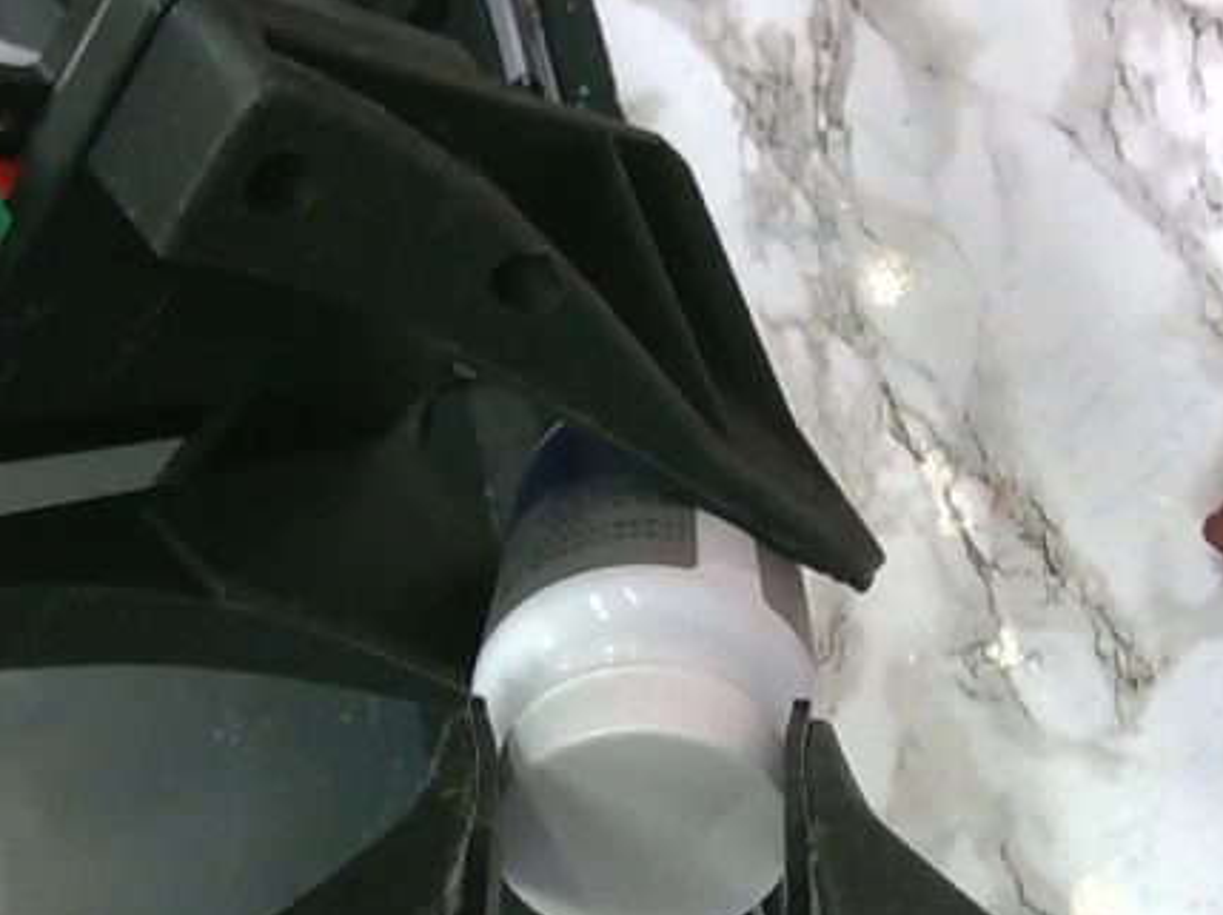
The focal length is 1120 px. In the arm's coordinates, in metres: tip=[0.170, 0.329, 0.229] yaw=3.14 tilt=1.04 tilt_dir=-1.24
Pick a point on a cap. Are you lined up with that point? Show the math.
Cap: pixel (642, 822)
Spot straight below the gripper: (666, 741)
Error right in the picture ≈ 0.003 m
Error up in the picture ≈ -0.009 m
Picture right, in the arm's axes = (cos(yaw), sin(yaw)) = (cos(3.14), sin(3.14)) = (-1.000, 0.002)
Picture up, in the arm's axes = (-sin(yaw), cos(yaw)) = (-0.002, -1.000)
Move = error right * picture right + error up * picture up = 0.003 * (-1.000, 0.002) + (-0.009) * (-0.002, -1.000) = (-0.003, 0.009) m
Goal = tip + move = (0.170, 0.329) + (-0.003, 0.009) = (0.167, 0.338) m
Distance to move = sqrt((-0.003)^2 + 0.009^2) = 0.009 m
Lined up (within 0.02 m)? 0.009 < 0.02, so yes
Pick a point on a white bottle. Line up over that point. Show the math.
White bottle: pixel (642, 665)
Spot straight below the gripper: (666, 741)
Error right in the picture ≈ 0.002 m
Error up in the picture ≈ 0.010 m
Picture right, in the arm's axes = (cos(yaw), sin(yaw)) = (cos(3.14), sin(3.14)) = (-1.000, 0.002)
Picture up, in the arm's axes = (-sin(yaw), cos(yaw)) = (-0.002, -1.000)
Move = error right * picture right + error up * picture up = 0.002 * (-1.000, 0.002) + 0.010 * (-0.002, -1.000) = (-0.002, -0.010) m
Goal = tip + move = (0.170, 0.329) + (-0.002, -0.010) = (0.168, 0.319) m
Distance to move = sqrt((-0.002)^2 + (-0.010)^2) = 0.010 m
Already lined up (within 0.02 m)? 0.010 < 0.02, so yes
